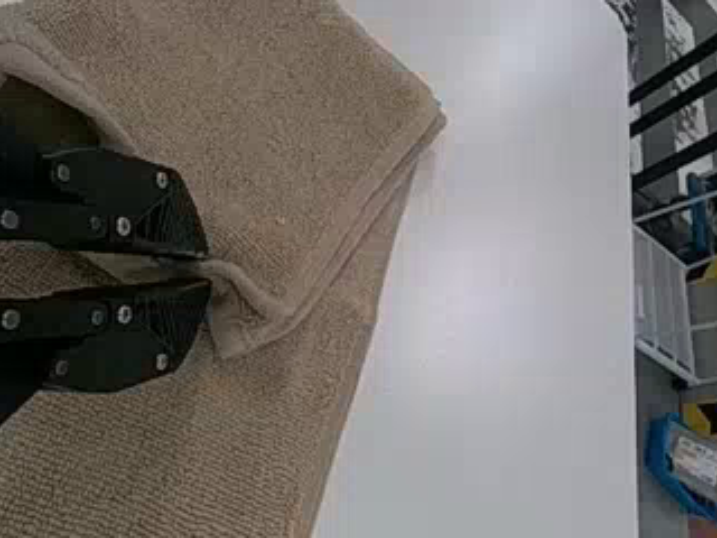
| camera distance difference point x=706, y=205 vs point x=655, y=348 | 43.8 cm |
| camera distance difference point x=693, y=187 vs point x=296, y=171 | 197.6 cm |
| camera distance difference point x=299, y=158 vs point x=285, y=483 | 5.5 cm |
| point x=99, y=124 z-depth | 20.7 cm |
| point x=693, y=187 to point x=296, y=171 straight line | 257.2 cm |
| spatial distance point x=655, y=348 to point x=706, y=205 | 89.3 cm |
